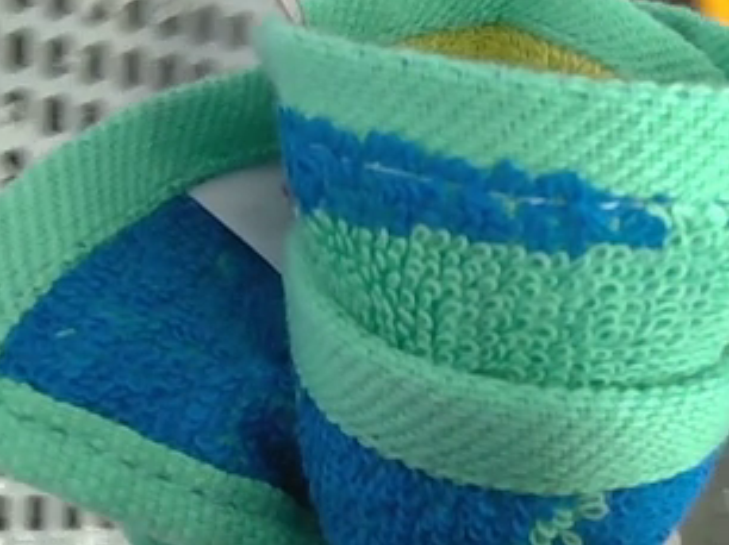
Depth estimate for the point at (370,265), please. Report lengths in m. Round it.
0.07 m
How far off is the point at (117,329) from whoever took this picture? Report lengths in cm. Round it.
9 cm
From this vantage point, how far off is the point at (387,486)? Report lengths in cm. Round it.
8 cm
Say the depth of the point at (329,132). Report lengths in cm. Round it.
7 cm
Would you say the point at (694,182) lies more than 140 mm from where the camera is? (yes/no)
no
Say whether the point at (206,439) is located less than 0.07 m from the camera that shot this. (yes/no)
no
